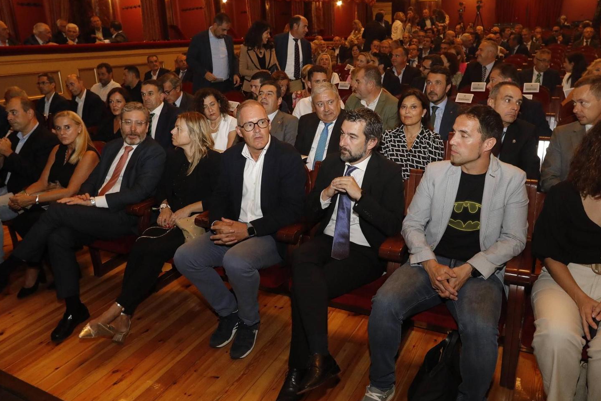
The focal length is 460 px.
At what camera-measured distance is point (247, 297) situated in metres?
2.38

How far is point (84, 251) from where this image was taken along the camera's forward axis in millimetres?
3790

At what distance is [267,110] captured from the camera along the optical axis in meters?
3.72

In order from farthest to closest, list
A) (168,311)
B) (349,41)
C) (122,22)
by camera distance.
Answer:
1. (122,22)
2. (349,41)
3. (168,311)

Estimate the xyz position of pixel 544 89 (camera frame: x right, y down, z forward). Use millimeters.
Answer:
(2474, -1123, 4549)

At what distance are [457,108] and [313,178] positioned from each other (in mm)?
1758

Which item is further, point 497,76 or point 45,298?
point 497,76

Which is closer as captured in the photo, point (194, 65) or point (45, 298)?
point (45, 298)

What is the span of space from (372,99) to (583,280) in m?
2.34

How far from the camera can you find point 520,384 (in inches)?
82.4

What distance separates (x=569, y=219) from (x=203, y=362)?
1.86 m

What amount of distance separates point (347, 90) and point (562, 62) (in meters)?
5.30

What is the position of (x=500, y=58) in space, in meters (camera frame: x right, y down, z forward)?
(3.54, -2.50, 7.92)

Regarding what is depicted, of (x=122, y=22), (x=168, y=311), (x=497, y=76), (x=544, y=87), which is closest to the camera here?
(x=168, y=311)

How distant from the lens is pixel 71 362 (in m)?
2.46

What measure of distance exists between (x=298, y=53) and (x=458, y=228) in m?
4.23

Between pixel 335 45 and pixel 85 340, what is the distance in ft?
38.1

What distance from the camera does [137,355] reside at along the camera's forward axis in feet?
8.15

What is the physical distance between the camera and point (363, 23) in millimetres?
17008

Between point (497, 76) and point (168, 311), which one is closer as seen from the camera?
point (168, 311)

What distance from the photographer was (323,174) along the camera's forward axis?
2367 mm

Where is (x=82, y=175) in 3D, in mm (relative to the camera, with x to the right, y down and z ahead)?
(-1471, -173, 3118)

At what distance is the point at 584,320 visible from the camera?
67.3 inches
